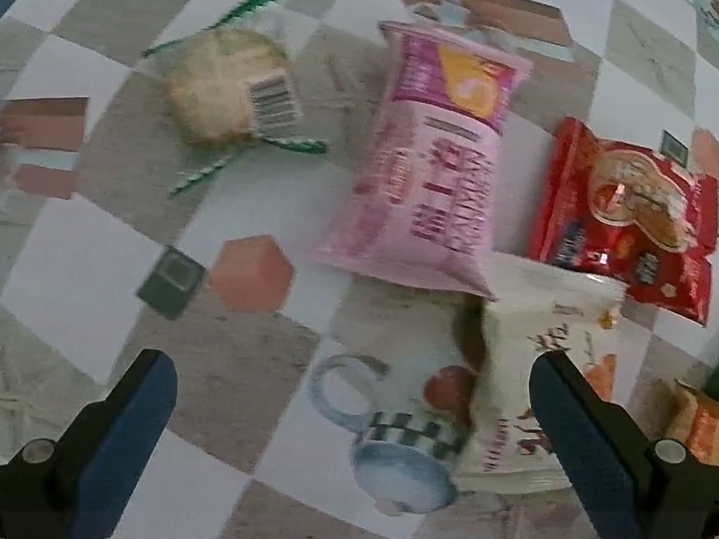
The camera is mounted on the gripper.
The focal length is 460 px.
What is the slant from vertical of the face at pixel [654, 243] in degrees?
About 12°.
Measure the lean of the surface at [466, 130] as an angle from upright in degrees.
About 84°.
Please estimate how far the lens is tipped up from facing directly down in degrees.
About 10°.
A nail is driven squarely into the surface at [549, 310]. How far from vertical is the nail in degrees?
About 8°.
